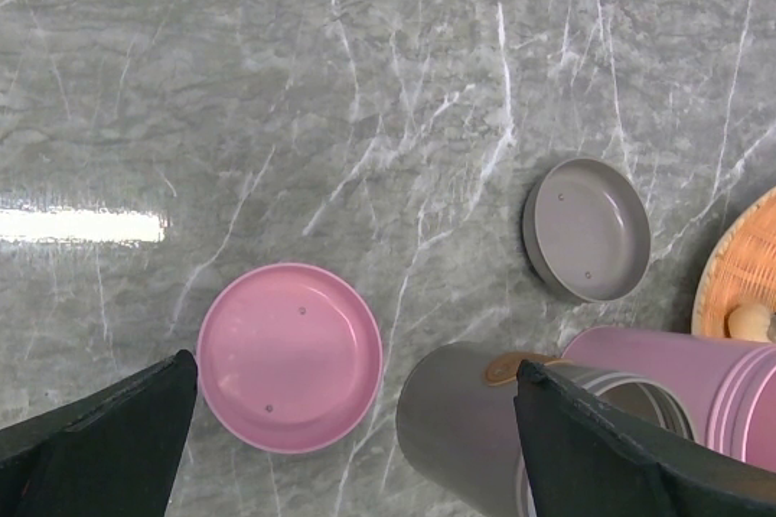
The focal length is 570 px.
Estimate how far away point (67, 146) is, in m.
0.307
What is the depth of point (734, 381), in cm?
32.6
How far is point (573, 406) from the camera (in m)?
0.108
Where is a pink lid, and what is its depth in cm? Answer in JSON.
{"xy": [289, 340], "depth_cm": 35.3}
